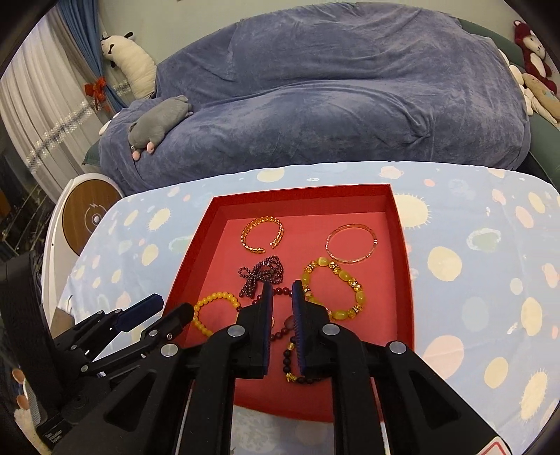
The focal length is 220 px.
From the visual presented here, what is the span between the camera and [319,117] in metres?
0.664

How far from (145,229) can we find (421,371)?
0.487m

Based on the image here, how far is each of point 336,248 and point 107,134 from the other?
54.33 inches

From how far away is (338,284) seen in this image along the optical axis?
22.5 cm

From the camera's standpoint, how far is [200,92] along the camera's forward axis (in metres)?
1.090

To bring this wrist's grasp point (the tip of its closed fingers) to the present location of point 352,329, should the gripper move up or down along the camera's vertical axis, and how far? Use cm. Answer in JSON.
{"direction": "down", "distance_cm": 5.5}

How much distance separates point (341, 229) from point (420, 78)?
983 millimetres

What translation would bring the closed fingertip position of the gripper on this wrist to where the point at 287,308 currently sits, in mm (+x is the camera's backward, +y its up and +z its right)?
(-94, -42, 6)

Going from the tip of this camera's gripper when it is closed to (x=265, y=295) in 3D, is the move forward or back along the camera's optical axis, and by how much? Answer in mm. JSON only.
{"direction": "back", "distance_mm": 21}

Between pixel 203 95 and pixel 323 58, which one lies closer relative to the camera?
pixel 323 58

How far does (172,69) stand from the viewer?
1.032m

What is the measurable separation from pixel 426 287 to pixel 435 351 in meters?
0.071

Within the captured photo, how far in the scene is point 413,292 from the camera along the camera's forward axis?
7.60 inches

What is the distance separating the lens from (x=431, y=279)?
193mm

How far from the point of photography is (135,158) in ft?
3.022

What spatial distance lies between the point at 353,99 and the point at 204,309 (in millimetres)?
777

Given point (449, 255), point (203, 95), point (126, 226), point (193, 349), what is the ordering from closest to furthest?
point (193, 349)
point (449, 255)
point (126, 226)
point (203, 95)

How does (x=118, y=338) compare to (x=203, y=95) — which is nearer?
(x=118, y=338)

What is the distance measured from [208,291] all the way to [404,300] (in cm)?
22.5

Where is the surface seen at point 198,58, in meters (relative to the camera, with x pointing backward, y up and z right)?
(-0.970, 1.143, -0.534)

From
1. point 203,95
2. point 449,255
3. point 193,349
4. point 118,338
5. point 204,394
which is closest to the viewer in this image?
point 204,394

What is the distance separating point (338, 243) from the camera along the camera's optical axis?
256 mm

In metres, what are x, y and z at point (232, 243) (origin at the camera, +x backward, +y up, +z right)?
(-0.301, -0.010, -0.069)

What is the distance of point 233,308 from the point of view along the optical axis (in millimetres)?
239

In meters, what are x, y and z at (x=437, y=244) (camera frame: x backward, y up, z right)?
(-0.215, -0.011, 0.190)

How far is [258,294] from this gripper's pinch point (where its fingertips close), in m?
0.115

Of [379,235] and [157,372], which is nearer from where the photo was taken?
[157,372]
